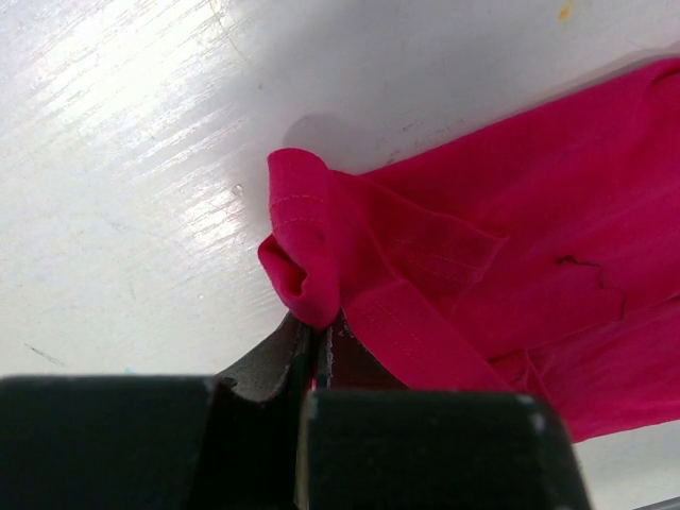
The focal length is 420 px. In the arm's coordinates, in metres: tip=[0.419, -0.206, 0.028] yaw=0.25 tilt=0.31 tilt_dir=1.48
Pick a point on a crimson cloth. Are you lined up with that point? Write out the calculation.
Crimson cloth: at (504, 259)
Going straight down, the gripper lands at: (319, 285)
Error right in the picture: about 0.070 m
Error up in the picture: about 0.011 m
Picture right, in the arm's axes = (cos(yaw), sin(yaw)) = (cos(0.25), sin(0.25)) = (0.969, 0.247)
Picture up, in the arm's axes = (-sin(yaw), cos(yaw)) = (-0.247, 0.969)
Move = error right * picture right + error up * picture up = 0.070 * (0.969, 0.247) + 0.011 * (-0.247, 0.969) = (0.065, 0.028) m
New position = tip + move = (0.419, -0.206) + (0.065, 0.028) = (0.484, -0.178) m
Length of the move = sqrt(0.065^2 + 0.028^2) = 0.071 m
Lined up (within 0.02 m)? 0.071 >= 0.02, so no
